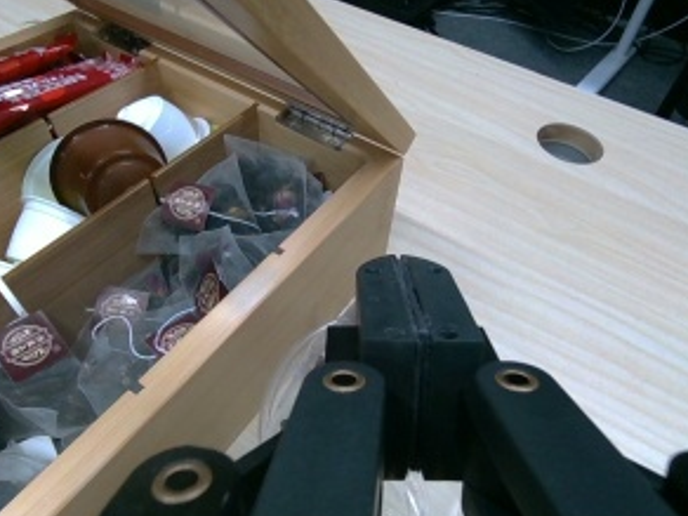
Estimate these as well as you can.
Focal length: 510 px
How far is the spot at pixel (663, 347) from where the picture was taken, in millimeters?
270
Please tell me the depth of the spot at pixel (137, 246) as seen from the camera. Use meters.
0.223
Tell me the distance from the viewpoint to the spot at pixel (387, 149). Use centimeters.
23.7
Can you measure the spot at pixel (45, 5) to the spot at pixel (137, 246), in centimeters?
37.6
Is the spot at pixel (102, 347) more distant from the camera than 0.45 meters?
Nope.
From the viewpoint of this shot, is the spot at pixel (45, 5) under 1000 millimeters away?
Yep.
